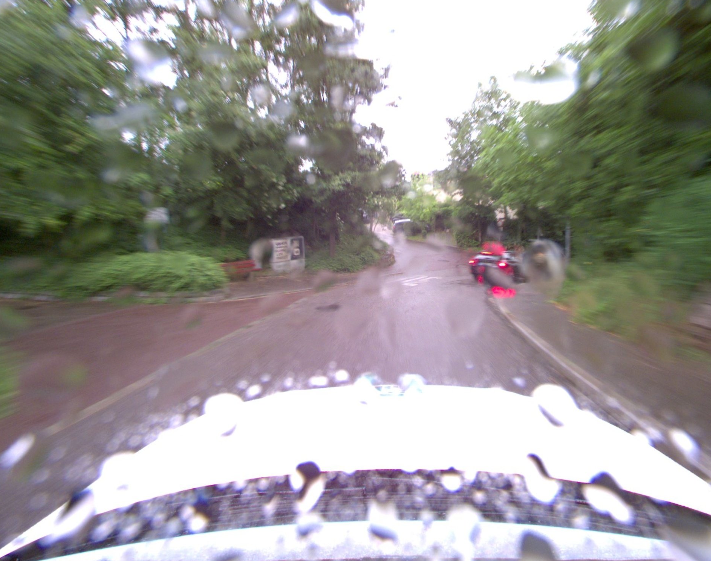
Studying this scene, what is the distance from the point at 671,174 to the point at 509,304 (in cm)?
455

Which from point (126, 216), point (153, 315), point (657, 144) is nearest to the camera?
point (657, 144)

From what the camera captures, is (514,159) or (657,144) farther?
(514,159)

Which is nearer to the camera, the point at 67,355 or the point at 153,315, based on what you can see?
the point at 67,355

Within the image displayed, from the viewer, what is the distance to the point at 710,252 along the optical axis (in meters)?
3.84

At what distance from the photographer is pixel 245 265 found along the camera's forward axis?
14471 millimetres

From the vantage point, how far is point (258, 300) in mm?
11084

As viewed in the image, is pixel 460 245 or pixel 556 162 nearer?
pixel 556 162

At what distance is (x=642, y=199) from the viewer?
555cm

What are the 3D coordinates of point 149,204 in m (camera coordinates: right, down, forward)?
(-6.79, -2.55, 12.62)

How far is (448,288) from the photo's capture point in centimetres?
1308

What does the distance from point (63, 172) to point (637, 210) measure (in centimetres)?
1424

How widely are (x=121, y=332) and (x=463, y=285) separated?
36.8 ft

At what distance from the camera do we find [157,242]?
1426 centimetres

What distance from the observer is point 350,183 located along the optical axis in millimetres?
13536

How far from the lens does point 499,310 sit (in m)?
8.51

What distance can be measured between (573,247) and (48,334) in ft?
43.3

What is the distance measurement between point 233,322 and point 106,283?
18.7ft

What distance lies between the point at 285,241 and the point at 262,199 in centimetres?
201

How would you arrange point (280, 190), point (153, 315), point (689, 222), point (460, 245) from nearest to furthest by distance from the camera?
point (689, 222), point (153, 315), point (280, 190), point (460, 245)

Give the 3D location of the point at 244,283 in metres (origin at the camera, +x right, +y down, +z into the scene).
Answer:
(-4.02, 0.06, 13.97)

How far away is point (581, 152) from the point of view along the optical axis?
21.1ft

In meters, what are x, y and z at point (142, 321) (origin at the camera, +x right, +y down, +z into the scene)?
(-4.68, 0.84, 8.70)
